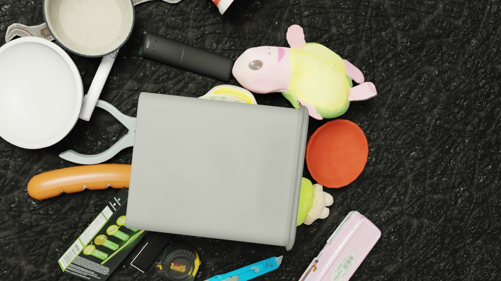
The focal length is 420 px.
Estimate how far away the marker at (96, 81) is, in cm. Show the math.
Edge pixels: (111, 53), (83, 120)
Physical size across the view ≈ 10.5 cm
Apparent size = sqrt((111 - 83)^2 + (120 - 53)^2) = 73 px
Distance = focal length * physical size / apparent size = 420 * 10.5 / 73 = 60.4 cm
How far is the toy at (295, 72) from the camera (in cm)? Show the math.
Edge pixels: (248, 48), (340, 116)
Physical size across the view ≈ 18.4 cm
Apparent size = sqrt((340 - 248)^2 + (116 - 48)^2) = 114 px
Distance = focal length * physical size / apparent size = 420 * 18.4 / 114 = 67.8 cm
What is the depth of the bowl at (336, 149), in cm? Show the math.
Edge pixels: (336, 119), (336, 188)
Physical size across the view ≈ 12.3 cm
Apparent size = 188 - 119 = 69 px
Distance = focal length * physical size / apparent size = 420 * 12.3 / 69 = 74.9 cm
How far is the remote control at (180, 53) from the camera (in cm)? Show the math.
Edge pixels: (141, 43), (231, 70)
Physical size across the view ≈ 14.8 cm
Apparent size = sqrt((231 - 141)^2 + (70 - 43)^2) = 94 px
Distance = focal length * physical size / apparent size = 420 * 14.8 / 94 = 66.1 cm
